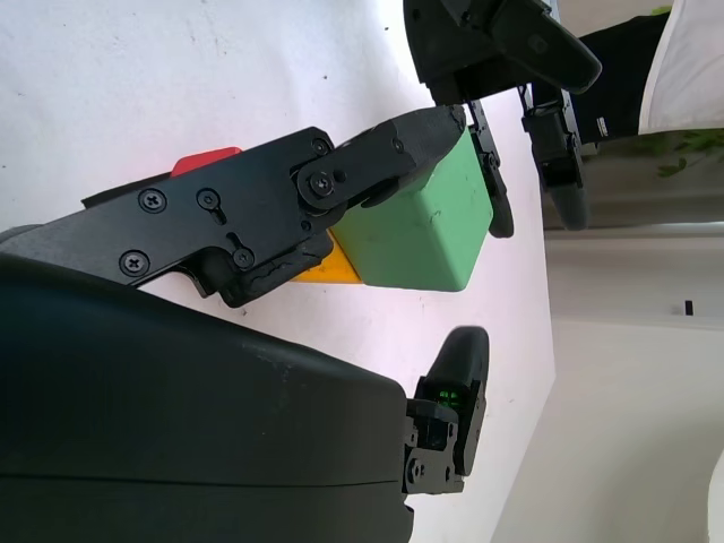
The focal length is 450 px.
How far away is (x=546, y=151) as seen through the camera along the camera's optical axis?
25.6cm

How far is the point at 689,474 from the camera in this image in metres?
0.905

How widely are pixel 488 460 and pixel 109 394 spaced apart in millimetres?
644

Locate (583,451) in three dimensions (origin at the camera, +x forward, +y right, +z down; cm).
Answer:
(99.9, 47.9, 40.5)

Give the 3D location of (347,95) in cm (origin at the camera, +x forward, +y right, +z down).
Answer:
(33.6, -1.8, -13.4)

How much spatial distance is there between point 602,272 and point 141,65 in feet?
6.993

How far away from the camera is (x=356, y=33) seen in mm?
343

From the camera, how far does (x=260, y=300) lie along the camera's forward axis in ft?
0.902

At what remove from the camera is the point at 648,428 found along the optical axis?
1029 mm

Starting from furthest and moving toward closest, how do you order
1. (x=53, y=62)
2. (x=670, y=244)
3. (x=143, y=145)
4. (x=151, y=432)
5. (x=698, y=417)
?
(x=670, y=244) → (x=698, y=417) → (x=143, y=145) → (x=53, y=62) → (x=151, y=432)

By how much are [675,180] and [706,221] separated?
0.805 feet

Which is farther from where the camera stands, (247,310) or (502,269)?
(502,269)

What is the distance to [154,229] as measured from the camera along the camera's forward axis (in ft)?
0.235

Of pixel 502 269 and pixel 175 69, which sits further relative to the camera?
pixel 502 269

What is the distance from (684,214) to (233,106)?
8.237 feet

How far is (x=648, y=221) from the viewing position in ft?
7.450

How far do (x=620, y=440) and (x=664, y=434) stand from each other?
0.326 feet

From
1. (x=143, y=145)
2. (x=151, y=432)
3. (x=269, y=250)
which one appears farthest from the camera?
(x=143, y=145)

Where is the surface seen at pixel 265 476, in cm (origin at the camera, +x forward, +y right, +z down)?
(6.5, -1.6, 3.0)

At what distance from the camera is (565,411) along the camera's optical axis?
1.121 m

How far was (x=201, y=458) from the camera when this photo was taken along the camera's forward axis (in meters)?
0.058

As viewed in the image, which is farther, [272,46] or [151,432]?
[272,46]

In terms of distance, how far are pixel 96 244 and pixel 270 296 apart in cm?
21.8
